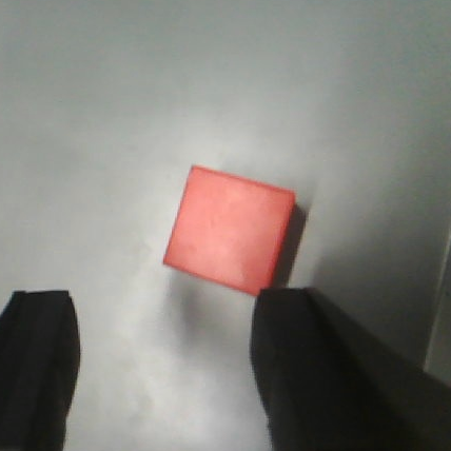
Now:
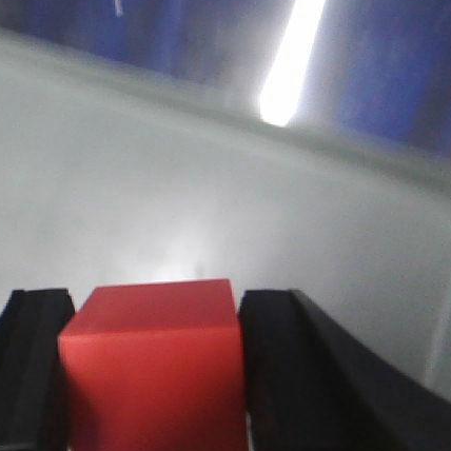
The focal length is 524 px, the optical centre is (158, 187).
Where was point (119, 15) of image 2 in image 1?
out of view
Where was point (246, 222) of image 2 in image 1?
[226, 27]
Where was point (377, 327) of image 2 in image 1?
[387, 114]
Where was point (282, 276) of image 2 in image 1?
[273, 79]
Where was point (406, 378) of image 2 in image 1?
on the gripper
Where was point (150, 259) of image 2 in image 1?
[124, 88]
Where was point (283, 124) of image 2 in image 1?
out of view
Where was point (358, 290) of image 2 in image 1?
[362, 77]
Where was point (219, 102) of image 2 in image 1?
out of view
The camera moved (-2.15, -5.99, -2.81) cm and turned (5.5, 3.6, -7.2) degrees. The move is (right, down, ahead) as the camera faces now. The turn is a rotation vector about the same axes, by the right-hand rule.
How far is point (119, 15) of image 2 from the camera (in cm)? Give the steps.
Same point in image 1: out of view, so can't triangulate
Estimated depth ≈ 29.9 cm
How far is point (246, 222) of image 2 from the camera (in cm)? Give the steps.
Same point in image 1: (226, 27)
Lens distortion: small
Without the rotation = (226, 27) rotated by (-5.5, -3.6, 7.2) degrees = (207, 89)
Parallax in y = 89 - 222 = -133 px
Pixels from centre = 89 - 187 = -98 px
Depth = (focal length * move down - pixels from centre * move ahead) / parallax = (524 * (-5.99) - (-98) * (-2.81)) / (-133) = (-3138.76 - 275.38) / (-133) = -3414.14 / (-133) = 25.7 cm
